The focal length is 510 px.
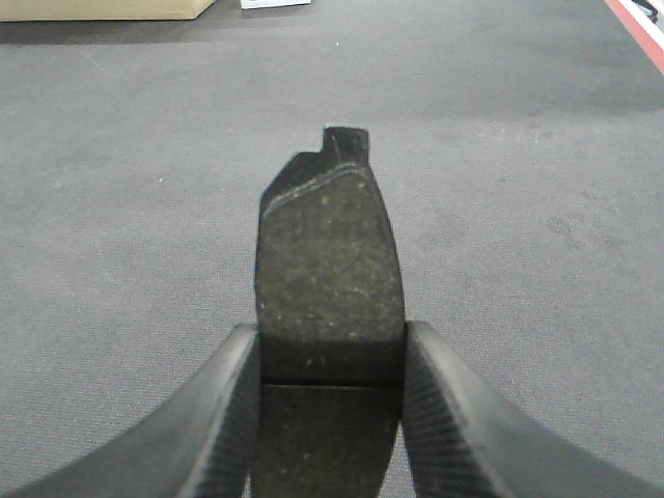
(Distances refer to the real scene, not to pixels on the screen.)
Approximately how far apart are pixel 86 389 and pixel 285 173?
32.9 cm

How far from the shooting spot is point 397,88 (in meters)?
0.71

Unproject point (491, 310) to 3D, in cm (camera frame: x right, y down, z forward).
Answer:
(12.5, 6.1, 40.2)

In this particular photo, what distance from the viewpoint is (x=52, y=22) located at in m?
1.06

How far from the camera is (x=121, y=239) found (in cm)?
50.7

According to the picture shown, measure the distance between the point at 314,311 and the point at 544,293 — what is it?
1.112ft

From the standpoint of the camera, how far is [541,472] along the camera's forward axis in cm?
6.4

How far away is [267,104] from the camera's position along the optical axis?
70.6 centimetres

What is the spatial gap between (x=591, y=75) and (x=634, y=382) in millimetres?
491

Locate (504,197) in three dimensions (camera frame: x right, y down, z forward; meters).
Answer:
(0.171, -0.035, 0.508)

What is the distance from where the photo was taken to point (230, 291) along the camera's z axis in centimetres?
44.2

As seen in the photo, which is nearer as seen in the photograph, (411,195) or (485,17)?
(411,195)

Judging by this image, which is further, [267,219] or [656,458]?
[656,458]

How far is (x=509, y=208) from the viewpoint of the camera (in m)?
0.50

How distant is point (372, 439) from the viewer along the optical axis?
0.423 feet

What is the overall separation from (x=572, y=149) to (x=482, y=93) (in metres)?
0.16

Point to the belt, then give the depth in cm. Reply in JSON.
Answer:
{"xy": [519, 208], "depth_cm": 49.6}

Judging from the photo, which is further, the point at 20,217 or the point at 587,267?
the point at 20,217
